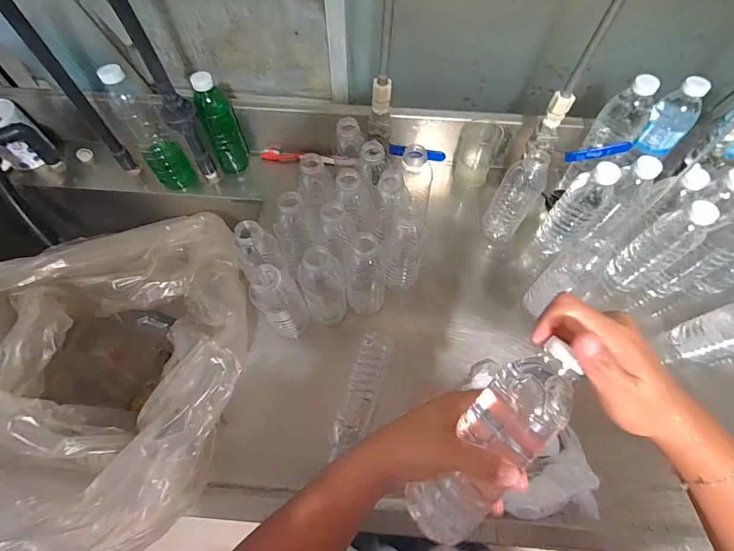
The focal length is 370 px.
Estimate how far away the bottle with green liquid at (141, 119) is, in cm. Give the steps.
Edge pixels: (103, 65), (187, 190)
Real size ≈ 25.3 cm
Apparent size = sqrt((187 - 103)^2 + (190 - 65)^2) = 151 px
Distance = focal length * real size / apparent size = 370 * 25.3 / 151 = 62.0 cm
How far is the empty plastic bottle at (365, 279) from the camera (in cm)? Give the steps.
Edge pixels: (365, 232), (365, 315)
Real size ≈ 11.6 cm
Apparent size = 315 - 232 = 83 px
Distance = focal length * real size / apparent size = 370 * 11.6 / 83 = 51.7 cm
